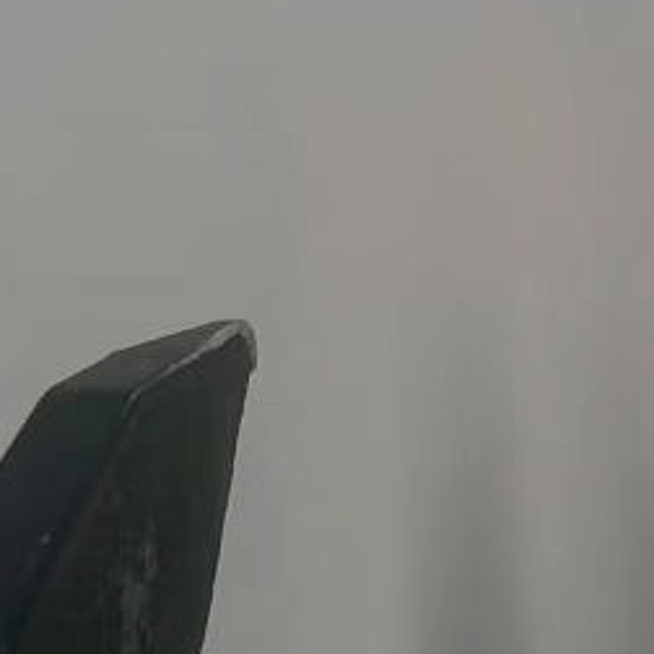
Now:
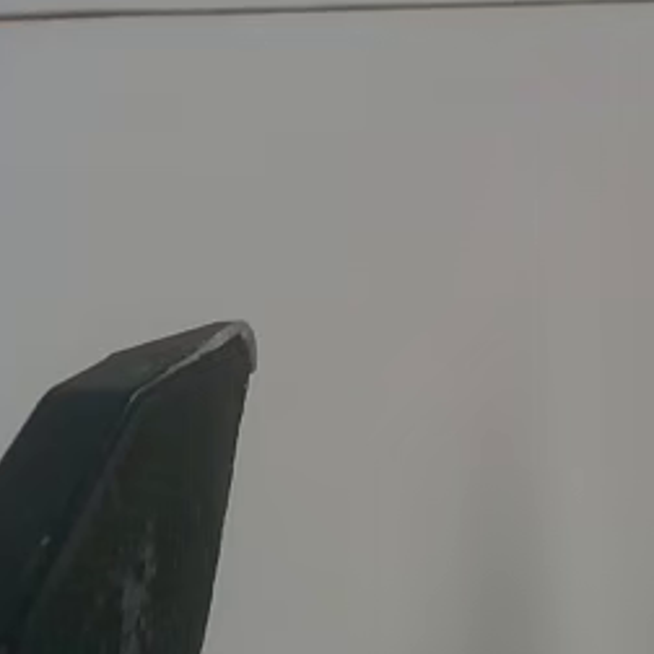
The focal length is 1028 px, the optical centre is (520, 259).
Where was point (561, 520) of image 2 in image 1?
[406, 229]
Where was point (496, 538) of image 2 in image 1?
[332, 257]
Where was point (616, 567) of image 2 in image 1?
[470, 272]
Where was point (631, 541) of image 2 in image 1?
[487, 242]
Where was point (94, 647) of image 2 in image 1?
on the gripper
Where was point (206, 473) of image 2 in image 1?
on the gripper
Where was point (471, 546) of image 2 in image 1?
[303, 269]
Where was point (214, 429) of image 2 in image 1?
on the gripper
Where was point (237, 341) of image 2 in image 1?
on the gripper
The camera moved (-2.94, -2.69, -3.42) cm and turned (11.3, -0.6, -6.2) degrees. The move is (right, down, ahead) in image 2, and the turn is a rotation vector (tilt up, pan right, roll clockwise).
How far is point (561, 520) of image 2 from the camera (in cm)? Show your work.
Match in image 1: (406, 229)
Lens distortion: small
Corrected for the turn = (406, 229) rotated by (-11.3, 0.6, 6.2) degrees = (408, 421)
Shift in x = 408 - 561 = -153 px
Pixels from centre = 408 - 520 = -112 px
Depth = (focal length * move right - pixels from centre * move ahead) / shift = (1028 * (-2.94) - (-112) * (-3.42)) / (-153) = (-3022.32 - 383.04) / (-153) = -3405.36 / (-153) = 22.3 cm
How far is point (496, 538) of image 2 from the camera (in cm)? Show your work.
Match in image 1: (332, 257)
Lens distortion: small
Corrected for the turn = (332, 257) rotated by (-11.3, 0.6, 6.2) degrees = (330, 441)
Shift in x = 330 - 496 = -166 px
Pixels from centre = 330 - 520 = -190 px
Depth = (focal length * move right - pixels from centre * move ahead) / shift = (1028 * (-2.94) - (-190) * (-3.42)) / (-166) = (-3022.32 - 649.8) / (-166) = -3672.12 / (-166) = 22.1 cm
